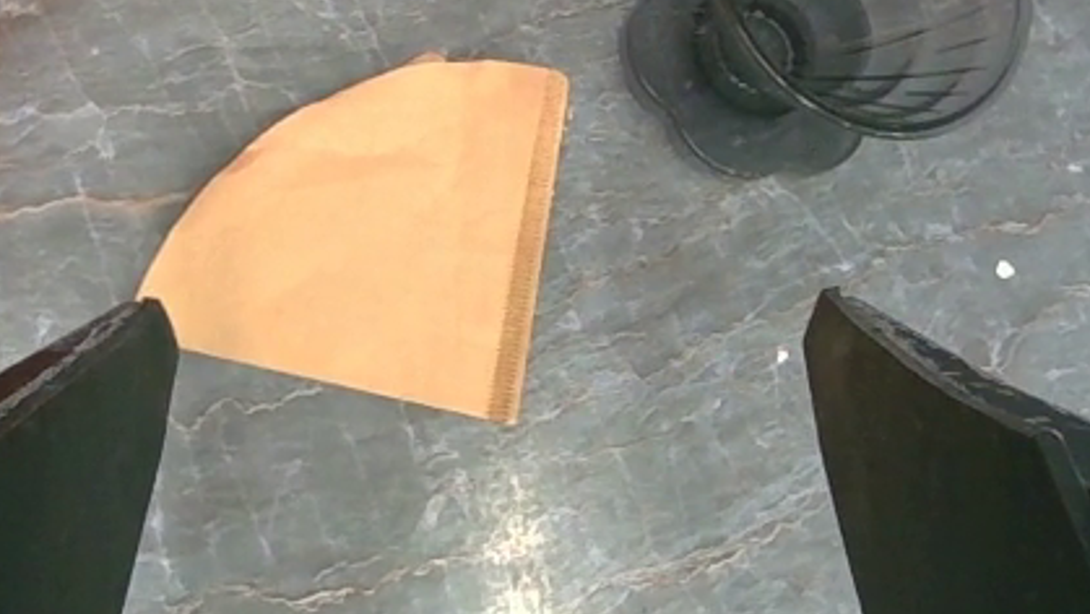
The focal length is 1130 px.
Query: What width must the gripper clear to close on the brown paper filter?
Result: I'd estimate 10.3 cm.
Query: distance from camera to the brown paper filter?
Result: Close to 33.7 cm.
